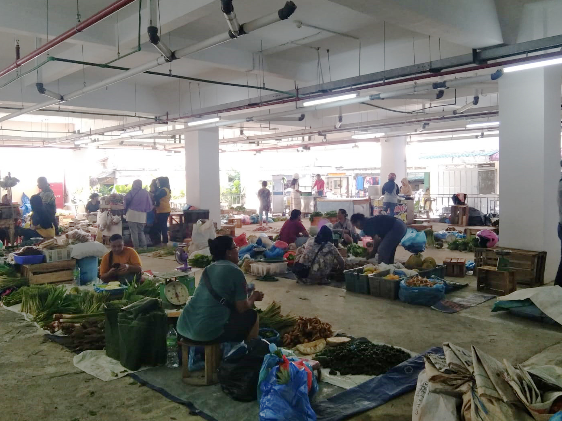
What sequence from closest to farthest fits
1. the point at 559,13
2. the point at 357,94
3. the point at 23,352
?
the point at 23,352 → the point at 559,13 → the point at 357,94

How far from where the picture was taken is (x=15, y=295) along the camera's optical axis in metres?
7.46

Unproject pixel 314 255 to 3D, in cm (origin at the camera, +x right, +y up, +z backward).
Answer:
(60, -81, -862)

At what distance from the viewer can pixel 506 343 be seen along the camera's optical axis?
210 inches

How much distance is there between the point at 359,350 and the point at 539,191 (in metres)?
5.16

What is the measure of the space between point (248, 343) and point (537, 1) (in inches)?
285

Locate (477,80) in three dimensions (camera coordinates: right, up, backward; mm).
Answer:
(3777, 2499, -9060)

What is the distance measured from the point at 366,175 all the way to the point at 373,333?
26927mm

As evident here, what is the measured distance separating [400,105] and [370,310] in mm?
11265

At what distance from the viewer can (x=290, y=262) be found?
10.0m

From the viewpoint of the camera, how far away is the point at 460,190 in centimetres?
2515

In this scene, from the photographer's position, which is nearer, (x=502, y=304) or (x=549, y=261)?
(x=502, y=304)

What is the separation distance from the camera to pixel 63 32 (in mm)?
7380

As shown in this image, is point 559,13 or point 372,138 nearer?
point 559,13

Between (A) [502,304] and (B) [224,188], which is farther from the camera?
(B) [224,188]

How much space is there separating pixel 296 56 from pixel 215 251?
805 centimetres

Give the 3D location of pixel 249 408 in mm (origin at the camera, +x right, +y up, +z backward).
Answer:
(-254, -1607, -3857)

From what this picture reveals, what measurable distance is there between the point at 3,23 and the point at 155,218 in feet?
23.3

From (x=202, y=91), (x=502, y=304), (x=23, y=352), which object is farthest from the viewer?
(x=202, y=91)

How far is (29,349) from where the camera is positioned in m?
5.49

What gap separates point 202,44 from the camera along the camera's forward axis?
6673mm

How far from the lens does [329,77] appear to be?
11.6 m

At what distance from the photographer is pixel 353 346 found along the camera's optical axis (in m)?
4.99
